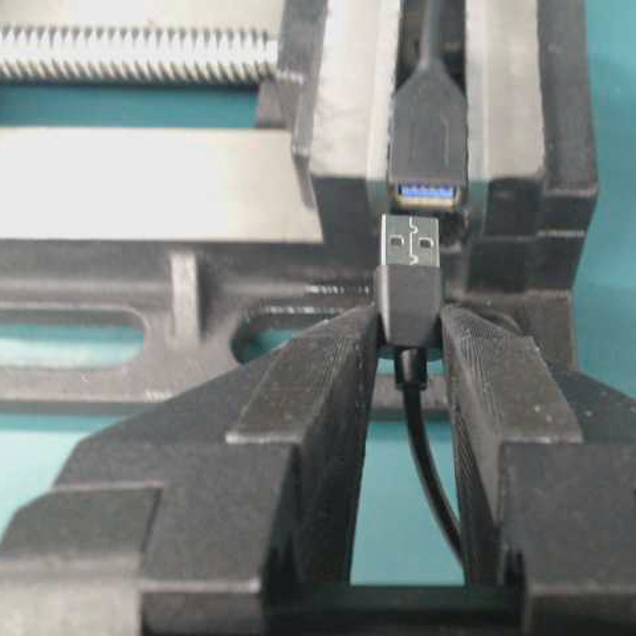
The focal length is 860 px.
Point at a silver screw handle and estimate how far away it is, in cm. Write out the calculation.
Position in the image: (31, 53)
Edges: (136, 28), (136, 83)
Span in pixels = 83 - 28 = 55 px
Actual span ~ 1.4 cm
Distance = focal length * actual span / span in pixels = 860 * 1.4 / 55 = 21.9 cm
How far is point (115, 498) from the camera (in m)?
0.08
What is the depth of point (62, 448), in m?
0.21
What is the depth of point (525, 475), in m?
0.09
